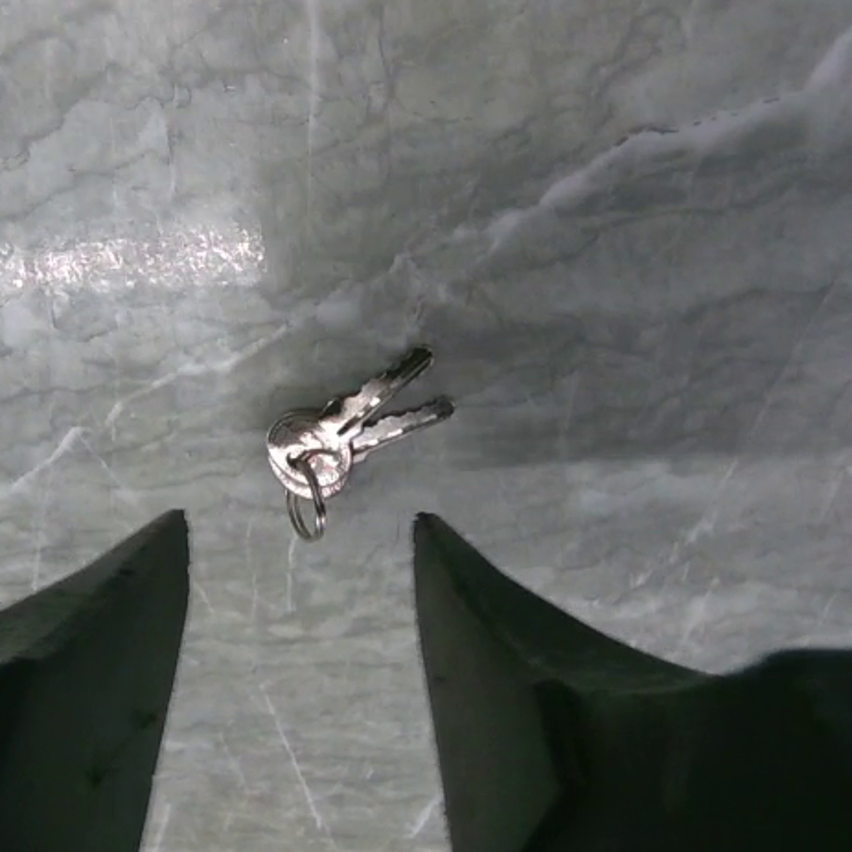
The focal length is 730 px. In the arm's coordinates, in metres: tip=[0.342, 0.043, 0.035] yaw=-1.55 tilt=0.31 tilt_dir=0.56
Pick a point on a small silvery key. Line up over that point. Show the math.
Small silvery key: at (317, 446)
Going straight down, the gripper lands at: (317, 464)
Gap right in the image ≈ 0.000 m
Gap up in the image ≈ 0.005 m
Image right, in the arm's axes = (cos(yaw), sin(yaw)) = (cos(-1.55), sin(-1.55)) = (0.021, -1.000)
Image up, in the arm's axes = (-sin(yaw), cos(yaw)) = (1.000, 0.021)
Move = gap right × image right + gap up × image up = 0.000 × (0.021, -1.000) + 0.005 × (1.000, 0.021) = (0.005, 0.000) m
New position = tip + move = (0.342, 0.043) + (0.005, 0.000) = (0.347, 0.043) m
Length of the move = √(0.005² + 0.000²) = 0.005 m
Lined up to begin with (within 0.02 m)? 0.005 < 0.02, so yes
